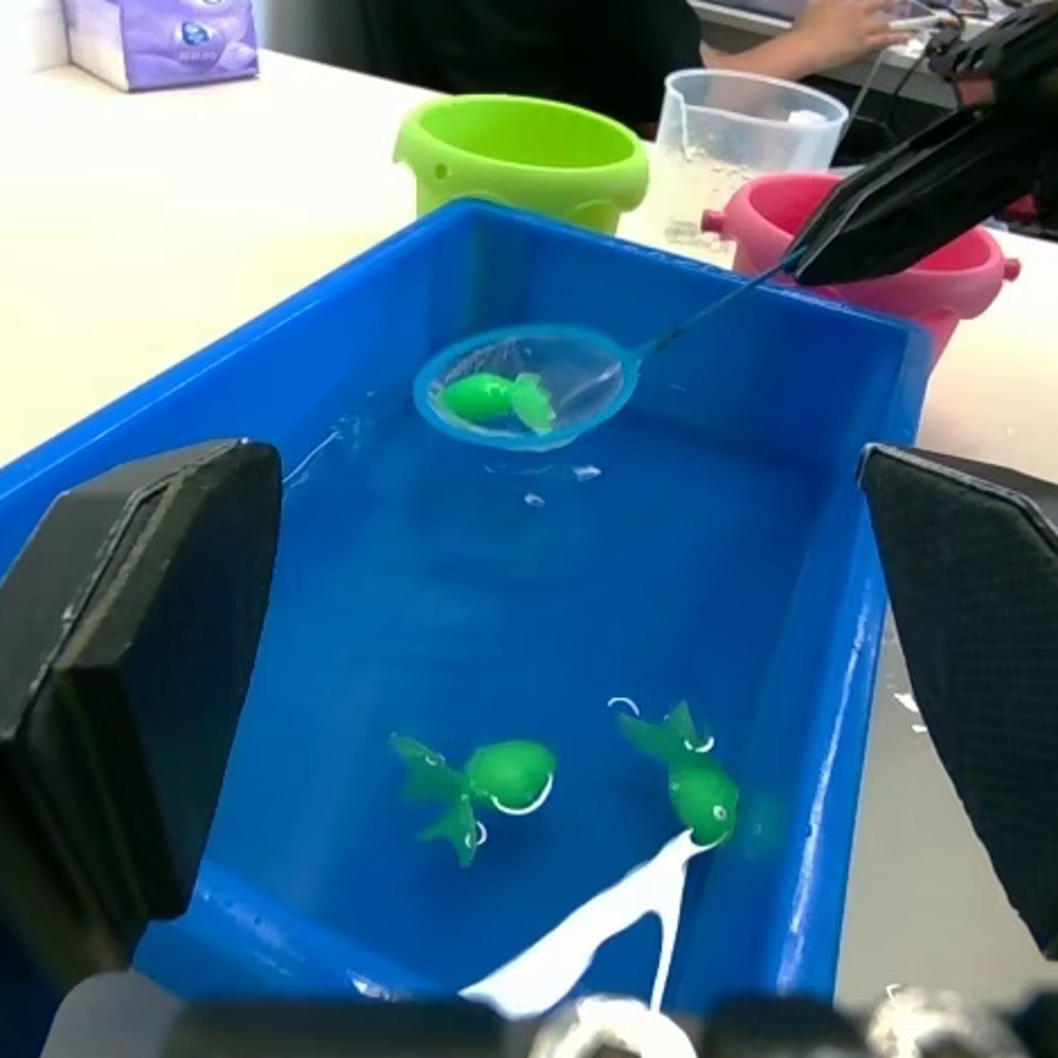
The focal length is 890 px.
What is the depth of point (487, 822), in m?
0.217
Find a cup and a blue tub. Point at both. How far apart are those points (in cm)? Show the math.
Cup: at (451, 151), depth ≈ 38.4 cm
Blue tub: at (471, 595), depth ≈ 28.6 cm
Gap in the image plane ≈ 18.3 cm
Depth gap = 38.4 - 28.6 = 9.8 cm
Total distance = √(gap in the image plane² + depth gap²) = √(18.3² + 9.8²) = 20.8 cm
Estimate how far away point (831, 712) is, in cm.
17.6
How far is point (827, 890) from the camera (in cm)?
14.7
